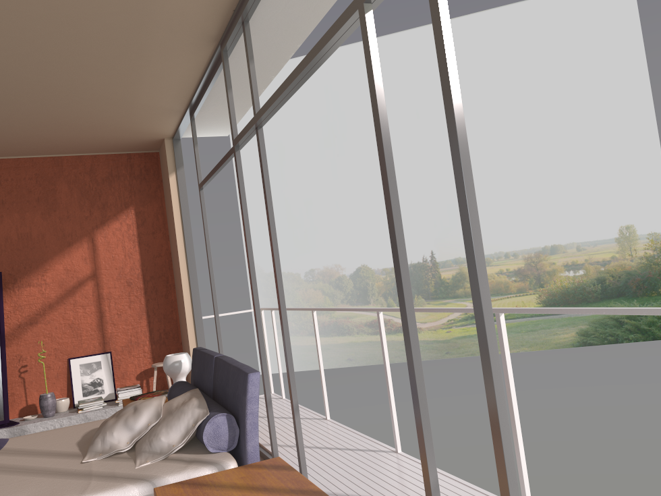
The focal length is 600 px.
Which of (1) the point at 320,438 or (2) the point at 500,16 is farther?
(2) the point at 500,16

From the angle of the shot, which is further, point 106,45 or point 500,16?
point 500,16

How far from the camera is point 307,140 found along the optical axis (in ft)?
79.7

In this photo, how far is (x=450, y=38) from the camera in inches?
75.2

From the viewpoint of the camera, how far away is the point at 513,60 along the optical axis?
71.9 feet

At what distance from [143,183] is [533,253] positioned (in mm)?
17358

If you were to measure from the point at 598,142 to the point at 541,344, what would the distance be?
7.44m

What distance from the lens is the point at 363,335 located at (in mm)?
23556

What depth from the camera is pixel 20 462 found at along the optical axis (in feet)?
10.8

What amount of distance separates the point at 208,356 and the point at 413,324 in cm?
199

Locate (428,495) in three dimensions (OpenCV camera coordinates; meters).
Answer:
(0.37, 0.92, 2.23)

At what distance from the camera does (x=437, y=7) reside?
6.27ft

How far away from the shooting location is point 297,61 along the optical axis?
24437 millimetres

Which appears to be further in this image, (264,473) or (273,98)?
(273,98)

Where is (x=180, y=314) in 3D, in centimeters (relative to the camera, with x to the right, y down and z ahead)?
(-179, 79, 713)

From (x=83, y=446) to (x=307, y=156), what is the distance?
21394 mm

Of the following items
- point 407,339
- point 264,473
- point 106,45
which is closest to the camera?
point 407,339

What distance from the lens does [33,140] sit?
246 inches

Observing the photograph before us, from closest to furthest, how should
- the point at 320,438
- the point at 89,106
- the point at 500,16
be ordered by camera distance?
the point at 320,438, the point at 89,106, the point at 500,16

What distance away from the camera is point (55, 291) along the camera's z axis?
22.3ft

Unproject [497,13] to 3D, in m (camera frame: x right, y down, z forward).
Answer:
(6.18, -8.69, 22.09)

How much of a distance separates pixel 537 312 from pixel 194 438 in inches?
76.0

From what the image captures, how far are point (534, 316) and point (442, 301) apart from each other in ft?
10.9
